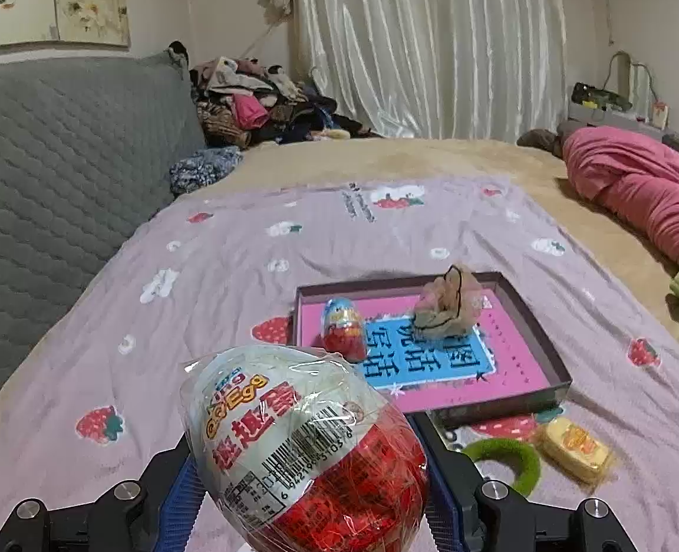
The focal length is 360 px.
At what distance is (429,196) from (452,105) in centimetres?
204.4

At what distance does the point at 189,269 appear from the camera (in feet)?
2.029

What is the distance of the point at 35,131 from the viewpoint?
0.544 m

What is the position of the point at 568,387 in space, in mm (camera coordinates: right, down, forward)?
(256, 113, 332)

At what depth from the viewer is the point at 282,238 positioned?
2.280 ft

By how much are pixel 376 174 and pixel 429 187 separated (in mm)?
220

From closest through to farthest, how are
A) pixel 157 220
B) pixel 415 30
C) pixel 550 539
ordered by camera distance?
pixel 550 539 < pixel 157 220 < pixel 415 30

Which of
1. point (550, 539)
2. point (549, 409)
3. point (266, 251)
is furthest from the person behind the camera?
point (266, 251)

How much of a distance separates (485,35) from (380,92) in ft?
3.409

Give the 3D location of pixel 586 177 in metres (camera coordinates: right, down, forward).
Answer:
(0.687, -0.298, 0.823)

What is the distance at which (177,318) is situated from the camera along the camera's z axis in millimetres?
503

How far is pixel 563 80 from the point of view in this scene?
94.50 inches

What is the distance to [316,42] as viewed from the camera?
2189mm

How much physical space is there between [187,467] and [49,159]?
0.855 m

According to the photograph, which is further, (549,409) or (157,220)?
(157,220)

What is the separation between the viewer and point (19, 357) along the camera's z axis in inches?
17.19

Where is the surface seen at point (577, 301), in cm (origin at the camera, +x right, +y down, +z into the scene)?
(37.8, 2.7, 48.8)

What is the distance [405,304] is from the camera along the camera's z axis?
50.9 centimetres

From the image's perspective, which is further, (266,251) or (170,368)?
(266,251)

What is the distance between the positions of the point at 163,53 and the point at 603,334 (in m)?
1.986

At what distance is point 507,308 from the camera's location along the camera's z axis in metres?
0.480

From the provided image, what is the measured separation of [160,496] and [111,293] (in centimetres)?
62.5

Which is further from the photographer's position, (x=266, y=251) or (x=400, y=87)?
(x=400, y=87)
